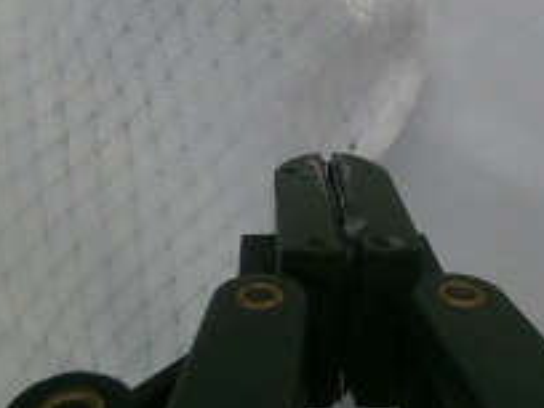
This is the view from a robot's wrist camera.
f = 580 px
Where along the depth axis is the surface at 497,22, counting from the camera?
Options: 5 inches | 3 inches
5 inches
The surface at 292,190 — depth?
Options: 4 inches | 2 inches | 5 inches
4 inches
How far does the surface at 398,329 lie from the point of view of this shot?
3 inches.
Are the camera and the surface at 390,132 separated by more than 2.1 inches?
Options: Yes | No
Yes
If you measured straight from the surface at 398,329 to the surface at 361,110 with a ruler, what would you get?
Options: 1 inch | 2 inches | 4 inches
2 inches
